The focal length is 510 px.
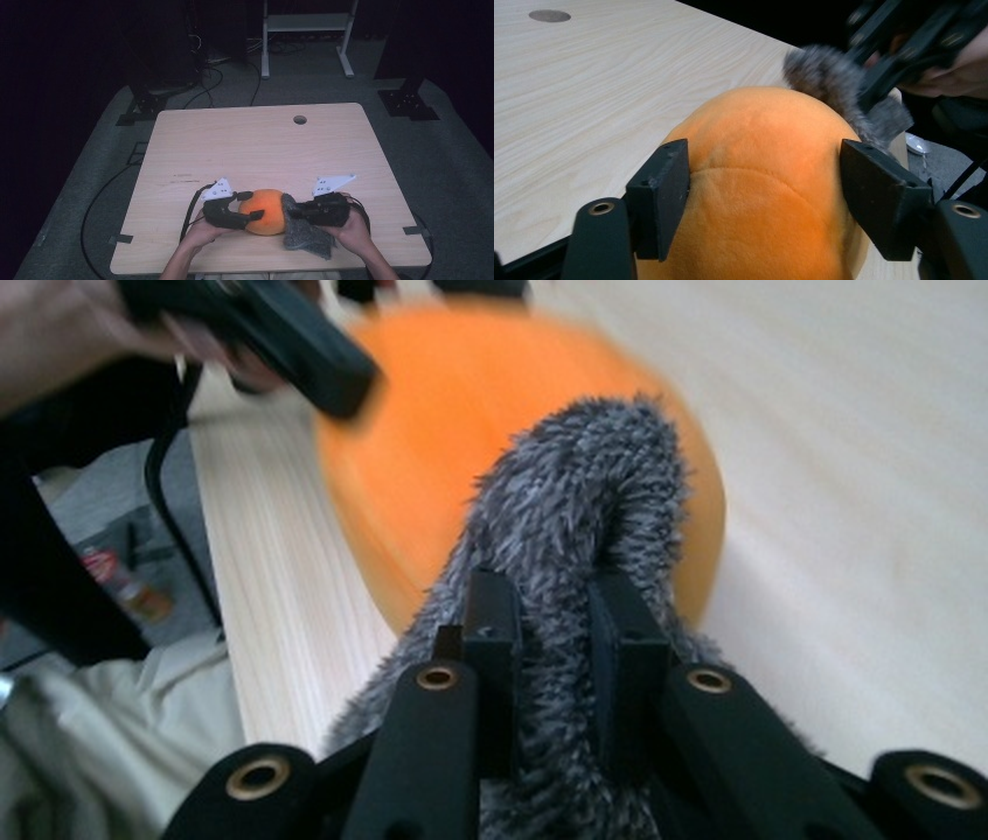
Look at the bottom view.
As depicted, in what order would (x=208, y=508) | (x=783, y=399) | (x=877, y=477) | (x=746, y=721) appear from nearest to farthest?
(x=746, y=721)
(x=877, y=477)
(x=783, y=399)
(x=208, y=508)

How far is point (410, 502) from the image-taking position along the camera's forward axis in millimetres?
121

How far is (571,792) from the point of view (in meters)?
0.078

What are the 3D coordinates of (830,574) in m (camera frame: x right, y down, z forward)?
(0.125, 0.006, 0.187)

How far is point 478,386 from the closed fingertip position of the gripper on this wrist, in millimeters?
54

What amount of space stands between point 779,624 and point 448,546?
0.430 feet

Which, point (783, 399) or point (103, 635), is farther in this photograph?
point (103, 635)

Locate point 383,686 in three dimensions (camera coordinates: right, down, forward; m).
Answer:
(-0.020, 0.023, 0.093)

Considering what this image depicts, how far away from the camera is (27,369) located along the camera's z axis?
0.801 feet

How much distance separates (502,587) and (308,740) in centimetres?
13.6

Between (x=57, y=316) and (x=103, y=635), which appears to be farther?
(x=103, y=635)

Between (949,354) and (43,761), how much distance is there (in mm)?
511

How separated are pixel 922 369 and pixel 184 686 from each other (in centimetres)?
44.7

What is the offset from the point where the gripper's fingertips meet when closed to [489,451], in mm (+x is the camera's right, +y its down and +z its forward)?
(-10, -32, 5)

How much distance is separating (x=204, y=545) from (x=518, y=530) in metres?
1.313

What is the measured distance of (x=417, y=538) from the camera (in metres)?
0.120

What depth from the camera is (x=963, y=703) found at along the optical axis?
15.5 centimetres

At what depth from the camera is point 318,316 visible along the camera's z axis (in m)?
0.123

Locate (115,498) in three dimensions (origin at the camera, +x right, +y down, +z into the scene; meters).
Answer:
(-1.046, -0.170, 1.391)

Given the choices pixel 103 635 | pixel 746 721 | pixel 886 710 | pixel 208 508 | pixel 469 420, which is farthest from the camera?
pixel 103 635

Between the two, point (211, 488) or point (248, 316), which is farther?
point (211, 488)

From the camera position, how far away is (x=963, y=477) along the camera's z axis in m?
0.199

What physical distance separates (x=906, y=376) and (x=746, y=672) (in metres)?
0.174

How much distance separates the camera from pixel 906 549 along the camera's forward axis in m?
0.186

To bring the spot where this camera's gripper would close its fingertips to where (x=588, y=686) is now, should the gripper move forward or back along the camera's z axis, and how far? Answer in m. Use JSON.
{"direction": "back", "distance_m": 0.027}

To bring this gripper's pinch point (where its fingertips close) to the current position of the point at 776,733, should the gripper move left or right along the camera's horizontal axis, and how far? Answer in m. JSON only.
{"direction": "right", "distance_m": 0.024}

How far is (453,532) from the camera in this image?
0.385 ft
